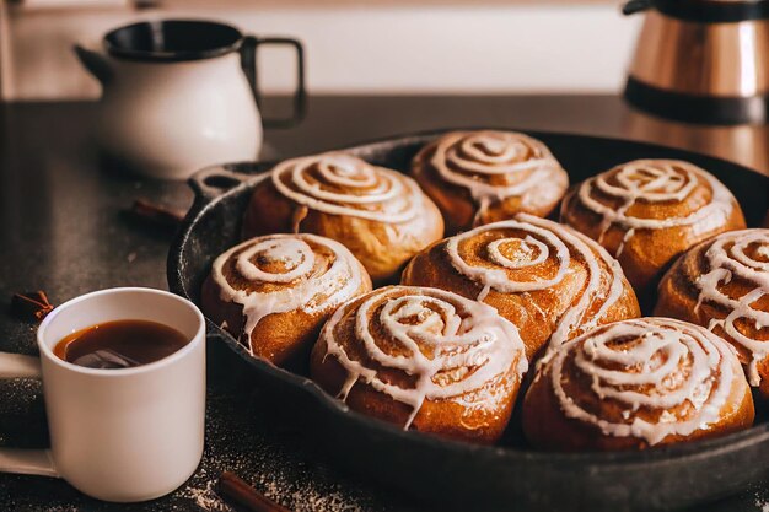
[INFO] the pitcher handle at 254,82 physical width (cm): 3.8
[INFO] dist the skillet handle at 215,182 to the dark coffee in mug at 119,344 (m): 0.195
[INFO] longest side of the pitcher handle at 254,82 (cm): 6.1
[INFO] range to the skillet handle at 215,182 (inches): 30.5
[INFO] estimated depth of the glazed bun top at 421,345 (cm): 61.1
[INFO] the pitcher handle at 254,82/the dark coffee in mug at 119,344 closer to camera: dark coffee in mug
